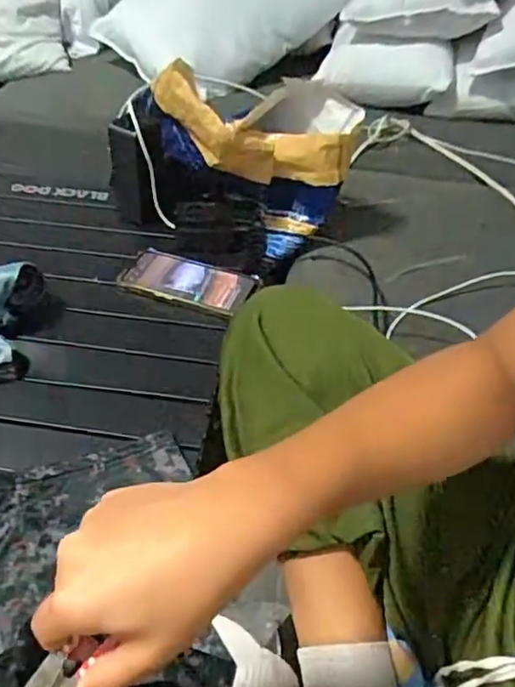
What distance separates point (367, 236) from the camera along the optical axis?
0.895m

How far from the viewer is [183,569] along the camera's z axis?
0.235 m

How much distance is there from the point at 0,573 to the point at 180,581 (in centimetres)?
26.9

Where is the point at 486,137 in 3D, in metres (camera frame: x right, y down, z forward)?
(0.440, -0.393, 1.234)

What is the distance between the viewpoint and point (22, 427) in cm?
54.2

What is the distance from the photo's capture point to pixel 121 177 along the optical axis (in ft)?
2.663

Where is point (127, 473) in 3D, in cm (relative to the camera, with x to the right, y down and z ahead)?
(-11.8, 11.8, 50.6)

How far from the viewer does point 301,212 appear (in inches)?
34.22

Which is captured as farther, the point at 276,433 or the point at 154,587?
the point at 276,433

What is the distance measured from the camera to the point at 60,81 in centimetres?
132.7

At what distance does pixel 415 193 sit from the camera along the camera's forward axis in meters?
1.065

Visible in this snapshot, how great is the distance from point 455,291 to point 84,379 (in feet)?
1.622

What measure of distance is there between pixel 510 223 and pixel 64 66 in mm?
1000

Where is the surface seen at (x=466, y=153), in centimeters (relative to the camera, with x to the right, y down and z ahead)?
(37.6, -33.8, 114.8)

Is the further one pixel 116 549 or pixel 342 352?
pixel 342 352

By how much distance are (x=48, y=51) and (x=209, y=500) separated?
1362 mm

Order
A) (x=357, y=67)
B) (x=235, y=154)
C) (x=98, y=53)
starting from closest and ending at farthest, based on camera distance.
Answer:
(x=235, y=154) < (x=357, y=67) < (x=98, y=53)

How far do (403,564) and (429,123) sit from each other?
982mm

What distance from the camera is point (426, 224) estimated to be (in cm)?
93.8

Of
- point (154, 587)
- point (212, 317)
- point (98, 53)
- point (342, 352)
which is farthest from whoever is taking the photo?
point (98, 53)

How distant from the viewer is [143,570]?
234 millimetres

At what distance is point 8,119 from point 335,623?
3.696ft
